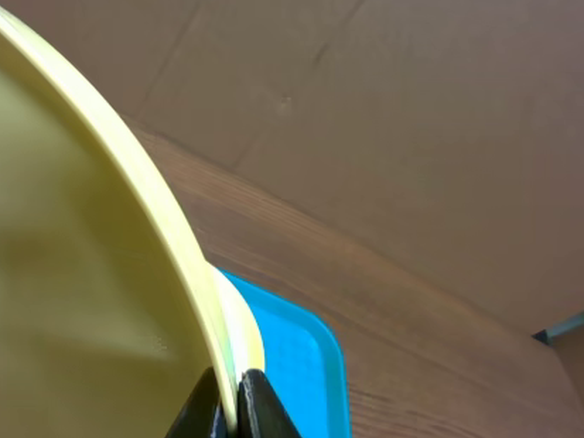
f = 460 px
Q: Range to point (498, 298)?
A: Its depth is about 82.6 cm.
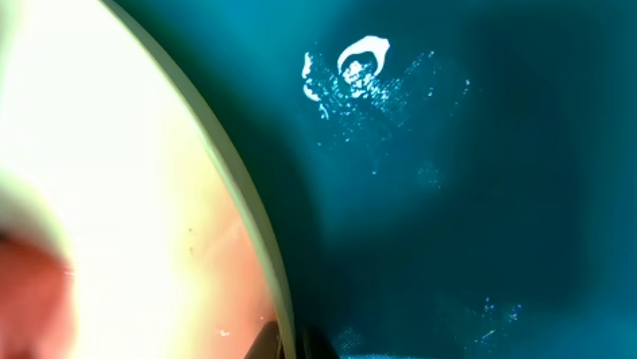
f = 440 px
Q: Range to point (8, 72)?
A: Its depth is about 9.5 cm.
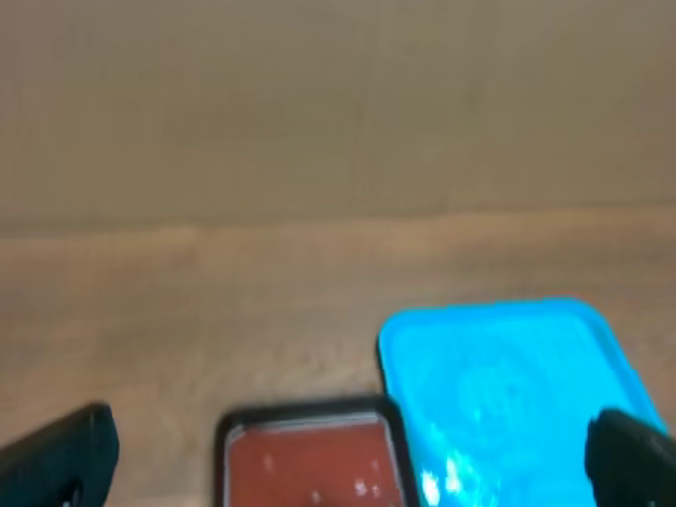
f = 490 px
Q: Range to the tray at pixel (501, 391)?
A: Its depth is about 56.0 cm.
